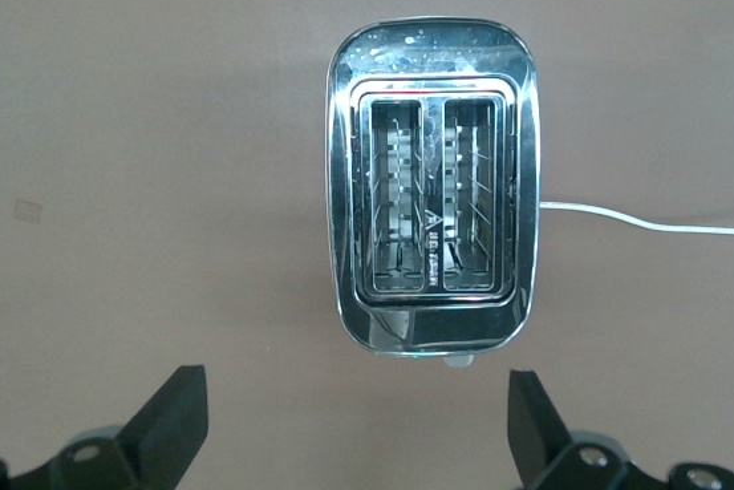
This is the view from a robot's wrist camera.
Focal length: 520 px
Is the toaster near (430, 207) further left than the gripper is? True or false?
false
What's the remaining forward stroke to the toaster near (430, 207)?
It's 22 cm.
